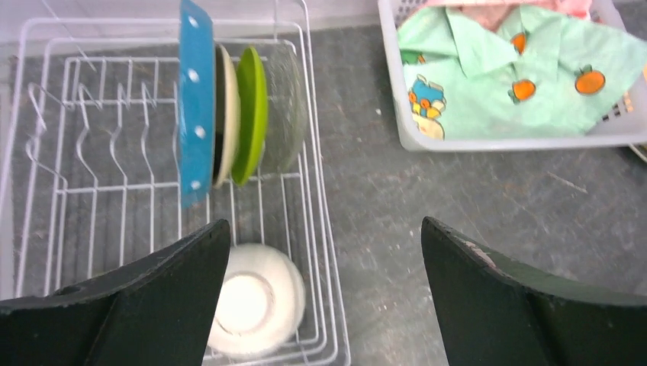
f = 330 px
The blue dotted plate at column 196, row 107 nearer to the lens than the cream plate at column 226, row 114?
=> yes
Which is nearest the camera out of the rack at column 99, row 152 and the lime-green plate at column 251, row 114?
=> lime-green plate
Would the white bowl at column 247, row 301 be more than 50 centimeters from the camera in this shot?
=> no
